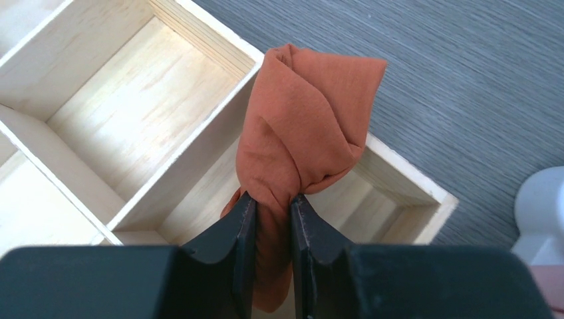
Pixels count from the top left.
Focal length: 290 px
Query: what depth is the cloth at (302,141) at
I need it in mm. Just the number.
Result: 120
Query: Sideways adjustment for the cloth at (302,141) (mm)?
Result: right 13
